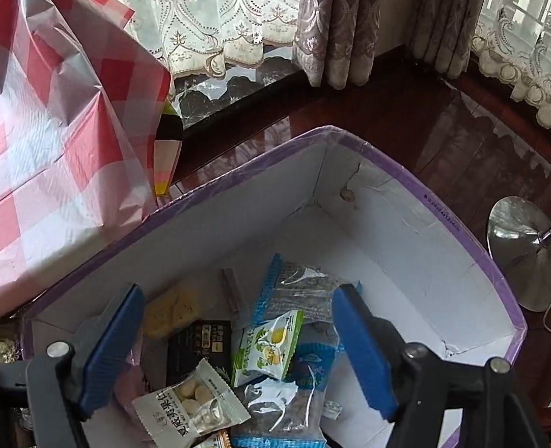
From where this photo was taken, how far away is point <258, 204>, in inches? about 11.1 inches
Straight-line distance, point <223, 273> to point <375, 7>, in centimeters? about 93.9 centimeters
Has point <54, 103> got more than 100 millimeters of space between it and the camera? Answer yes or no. yes
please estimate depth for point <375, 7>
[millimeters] about 778 millimeters
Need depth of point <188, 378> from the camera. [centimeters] about 23.5 centimeters
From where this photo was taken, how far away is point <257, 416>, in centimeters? about 21.7 centimeters
